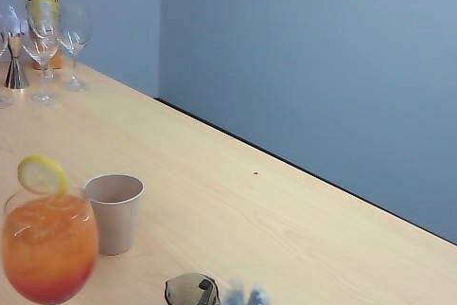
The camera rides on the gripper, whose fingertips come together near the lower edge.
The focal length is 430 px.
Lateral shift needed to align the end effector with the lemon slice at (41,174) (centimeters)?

21.4 left

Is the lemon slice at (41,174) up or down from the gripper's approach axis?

down

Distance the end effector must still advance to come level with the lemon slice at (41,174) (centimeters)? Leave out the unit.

24.0

